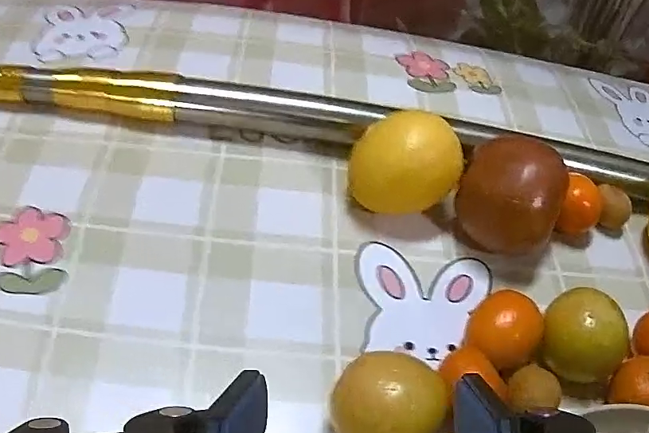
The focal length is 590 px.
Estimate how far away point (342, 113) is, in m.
0.333
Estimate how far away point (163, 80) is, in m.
0.318
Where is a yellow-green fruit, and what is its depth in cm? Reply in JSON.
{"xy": [390, 403], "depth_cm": 21.4}
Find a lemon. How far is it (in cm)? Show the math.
Position in the image: (403, 167)
Opposite edges: (349, 161), (463, 161)
Apparent span = 463 - 349 = 114 px
Physical span ≈ 5.9 cm
Distance = focal length * physical span / apparent span = 590 * 5.9 / 114 = 30.5 cm
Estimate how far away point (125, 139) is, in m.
0.320
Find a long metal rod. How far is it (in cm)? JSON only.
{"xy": [164, 98], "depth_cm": 31.9}
